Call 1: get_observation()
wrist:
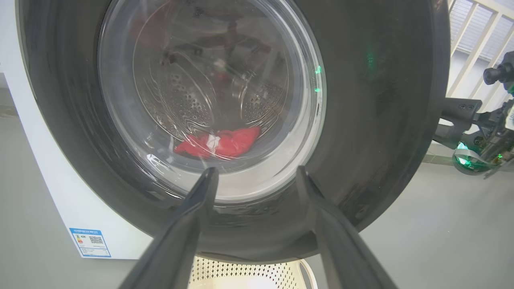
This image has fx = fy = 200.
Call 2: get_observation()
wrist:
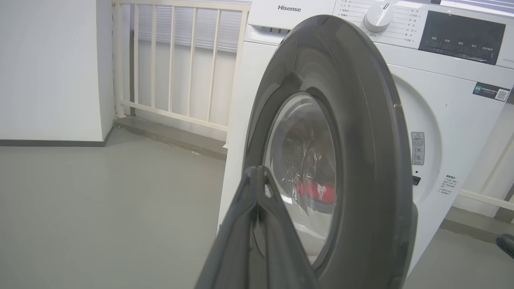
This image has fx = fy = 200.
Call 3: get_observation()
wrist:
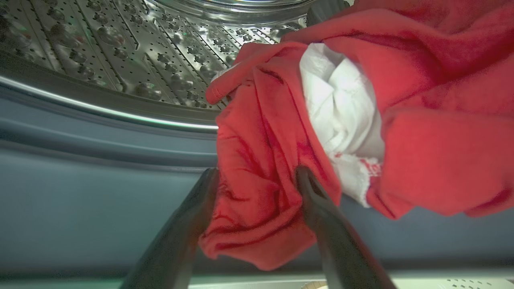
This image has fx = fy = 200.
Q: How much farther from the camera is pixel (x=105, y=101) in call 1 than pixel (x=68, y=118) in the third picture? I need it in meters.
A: 0.174 metres
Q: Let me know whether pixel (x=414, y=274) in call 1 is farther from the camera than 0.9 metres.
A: No
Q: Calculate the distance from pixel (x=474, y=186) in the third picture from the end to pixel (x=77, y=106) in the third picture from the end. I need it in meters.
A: 2.022 metres
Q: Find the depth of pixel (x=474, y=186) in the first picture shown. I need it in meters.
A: 1.260 metres
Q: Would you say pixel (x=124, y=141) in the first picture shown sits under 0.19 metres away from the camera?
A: No
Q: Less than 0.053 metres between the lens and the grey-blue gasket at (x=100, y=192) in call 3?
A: No
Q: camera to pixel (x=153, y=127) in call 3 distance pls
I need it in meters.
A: 0.140 metres
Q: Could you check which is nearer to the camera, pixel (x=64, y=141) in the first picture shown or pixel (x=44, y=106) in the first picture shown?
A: Pixel (x=44, y=106) in the first picture shown
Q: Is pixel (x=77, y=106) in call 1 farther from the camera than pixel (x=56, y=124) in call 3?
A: Yes
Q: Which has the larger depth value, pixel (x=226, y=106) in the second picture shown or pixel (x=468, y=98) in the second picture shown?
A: Pixel (x=226, y=106) in the second picture shown
